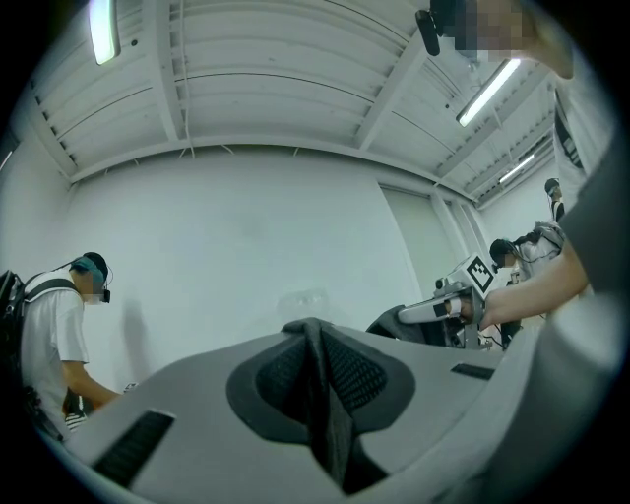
Operator: What's the camera's distance to the surface at column 357, row 262? Reply in plain English.
Robot: Judging by eye, the surface at column 357, row 262 is 1.10m from the camera.
Operator: Measure the surface at column 405, row 209 to the surface at column 374, row 214, straight line. Reply in plain English.
Robot: The distance from the surface at column 405, row 209 to the surface at column 374, row 214 is 0.92m.
Operator: The surface at column 196, row 188 nearer to the lens than the surface at column 405, row 209?
Robot: yep
